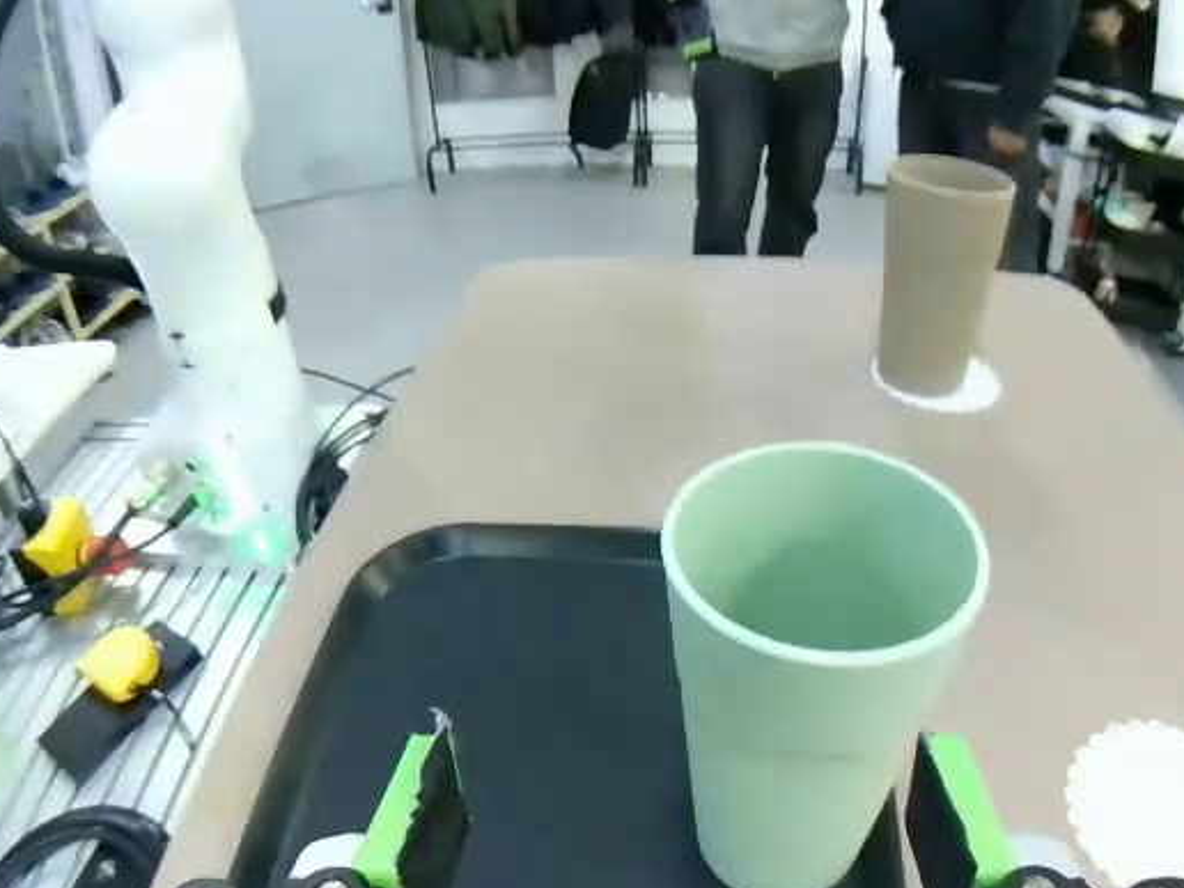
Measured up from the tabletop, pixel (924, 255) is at 10.9 cm.
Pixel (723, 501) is 15.0 cm above the tabletop.
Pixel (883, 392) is 0.0 cm above the tabletop.
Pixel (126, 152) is 21.9 cm above the tabletop.
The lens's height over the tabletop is 30.1 cm.
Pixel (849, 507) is 14.3 cm above the tabletop.
